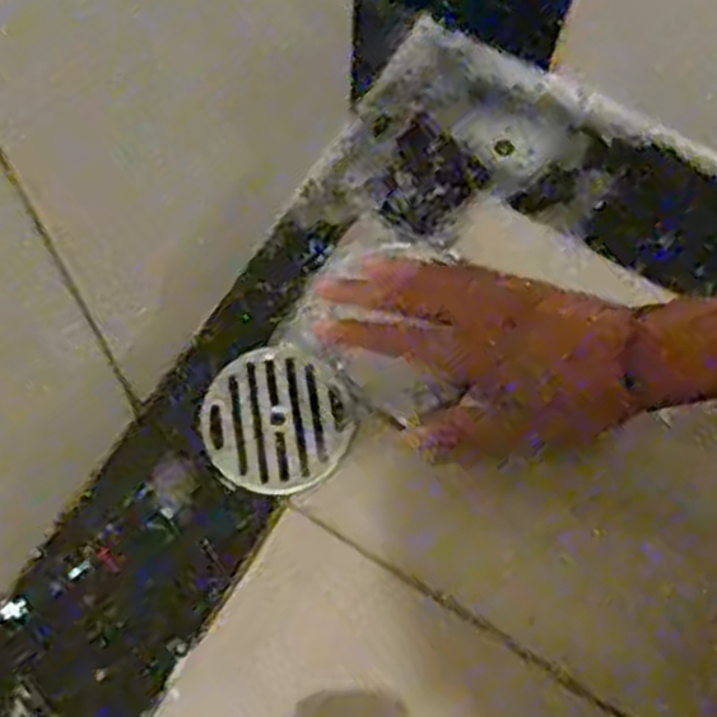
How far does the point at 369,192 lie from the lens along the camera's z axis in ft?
2.213

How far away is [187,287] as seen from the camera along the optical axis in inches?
25.53

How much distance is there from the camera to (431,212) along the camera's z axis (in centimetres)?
67.8

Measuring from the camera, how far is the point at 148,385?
0.625 metres

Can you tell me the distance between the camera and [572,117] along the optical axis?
699 mm

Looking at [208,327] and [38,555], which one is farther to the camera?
[208,327]

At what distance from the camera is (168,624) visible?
56.6 centimetres

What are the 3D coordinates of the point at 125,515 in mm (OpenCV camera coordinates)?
(-136, 91, 591)

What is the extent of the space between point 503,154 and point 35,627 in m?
0.420

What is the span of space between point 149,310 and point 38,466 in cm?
12.0

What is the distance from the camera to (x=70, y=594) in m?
0.561

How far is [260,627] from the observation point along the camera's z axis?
1.870ft

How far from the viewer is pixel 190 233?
65.3 cm

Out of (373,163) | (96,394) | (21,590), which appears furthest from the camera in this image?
(373,163)

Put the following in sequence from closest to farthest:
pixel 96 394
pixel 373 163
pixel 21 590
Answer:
pixel 21 590, pixel 96 394, pixel 373 163

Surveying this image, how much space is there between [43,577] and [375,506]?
0.625 ft

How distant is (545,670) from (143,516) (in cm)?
24.3

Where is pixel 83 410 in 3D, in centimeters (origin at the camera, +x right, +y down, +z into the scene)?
(-16.5, 3.1, 60.3)

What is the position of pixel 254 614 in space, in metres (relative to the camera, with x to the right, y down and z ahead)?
(-0.059, 0.143, 0.572)

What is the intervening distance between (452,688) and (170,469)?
0.205 m

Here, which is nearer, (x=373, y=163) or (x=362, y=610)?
(x=362, y=610)

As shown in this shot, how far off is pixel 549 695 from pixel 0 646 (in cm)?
29.5
